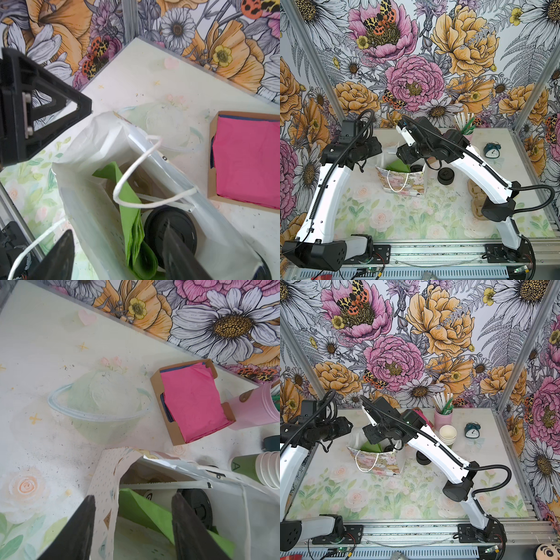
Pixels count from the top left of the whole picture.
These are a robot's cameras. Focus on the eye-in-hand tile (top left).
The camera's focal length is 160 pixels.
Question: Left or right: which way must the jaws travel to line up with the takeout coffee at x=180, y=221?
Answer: Right

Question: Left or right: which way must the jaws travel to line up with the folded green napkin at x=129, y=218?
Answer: Right

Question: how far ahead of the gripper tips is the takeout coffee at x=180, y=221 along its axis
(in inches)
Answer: 4.3in

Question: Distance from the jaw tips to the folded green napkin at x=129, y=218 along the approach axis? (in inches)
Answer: 2.3in

